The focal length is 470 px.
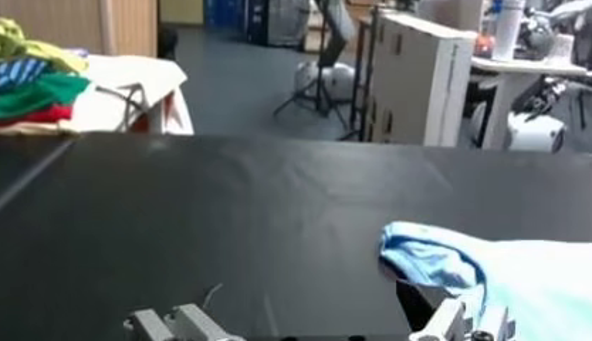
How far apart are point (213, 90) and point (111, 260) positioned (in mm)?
3771

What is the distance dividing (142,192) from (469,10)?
236.1cm

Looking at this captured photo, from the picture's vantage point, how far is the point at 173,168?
60.9 cm

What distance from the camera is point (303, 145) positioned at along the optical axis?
0.705 m

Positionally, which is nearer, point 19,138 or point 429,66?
point 19,138

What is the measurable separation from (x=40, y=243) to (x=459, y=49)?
1.261m

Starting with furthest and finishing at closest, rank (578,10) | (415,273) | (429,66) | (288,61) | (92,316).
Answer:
(288,61), (578,10), (429,66), (415,273), (92,316)

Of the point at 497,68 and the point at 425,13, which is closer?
the point at 497,68

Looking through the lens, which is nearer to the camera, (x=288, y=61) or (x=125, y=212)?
(x=125, y=212)

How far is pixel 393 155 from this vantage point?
27.24 inches

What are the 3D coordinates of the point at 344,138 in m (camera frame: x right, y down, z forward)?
(0.311, -0.204, 3.028)

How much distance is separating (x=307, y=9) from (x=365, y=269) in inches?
240.12

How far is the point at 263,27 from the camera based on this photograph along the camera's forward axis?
6621 millimetres

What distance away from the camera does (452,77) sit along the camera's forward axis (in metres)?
1.410

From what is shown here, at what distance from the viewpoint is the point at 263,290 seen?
394 mm

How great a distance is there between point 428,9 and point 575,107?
6.768 feet

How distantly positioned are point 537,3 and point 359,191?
287.6 centimetres

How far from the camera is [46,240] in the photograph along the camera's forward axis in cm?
44.1

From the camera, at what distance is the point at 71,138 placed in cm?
68.0

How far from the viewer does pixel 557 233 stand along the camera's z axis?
0.517m

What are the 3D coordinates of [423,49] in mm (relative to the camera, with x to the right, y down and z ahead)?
(401, -380, 1474)

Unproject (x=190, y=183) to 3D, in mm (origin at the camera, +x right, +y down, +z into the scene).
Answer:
(-128, 17, 569)

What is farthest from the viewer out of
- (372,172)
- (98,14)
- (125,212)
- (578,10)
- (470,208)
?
(578,10)
